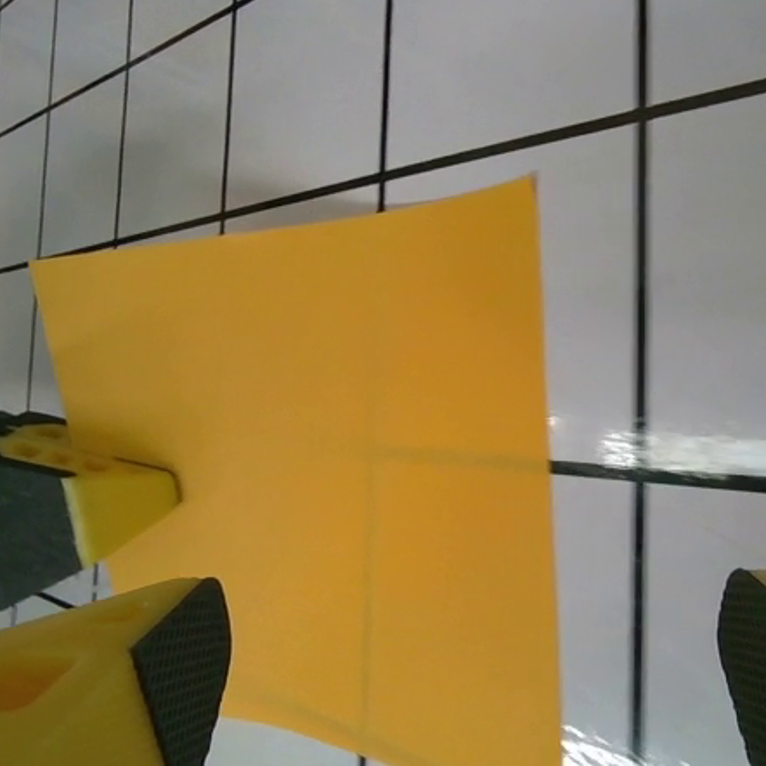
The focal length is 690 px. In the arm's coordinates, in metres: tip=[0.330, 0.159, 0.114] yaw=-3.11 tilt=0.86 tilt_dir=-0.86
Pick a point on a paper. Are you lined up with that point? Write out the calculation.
Paper: at (333, 380)
Where the gripper would land if lowered vertically: (709, 541)
Error right in the picture ≈ -0.130 m
Error up in the picture ≈ 0.053 m
Picture right, in the arm's axes = (cos(yaw), sin(yaw)) = (cos(-3.11), sin(-3.11)) = (-1.000, -0.032)
Picture up, in the arm's axes = (-sin(yaw), cos(yaw)) = (0.032, -1.000)
Move = error right × picture right + error up × picture up = -0.130 × (-1.000, -0.032) + 0.053 × (0.032, -1.000) = (0.132, -0.049) m
New position = tip + move = (0.330, 0.159) + (0.132, -0.049) = (0.462, 0.110) m
Distance to move = √(0.132² + (-0.049)²) = 0.141 m
Lined up (within 0.02 m)? 0.141 ≥ 0.02, so no
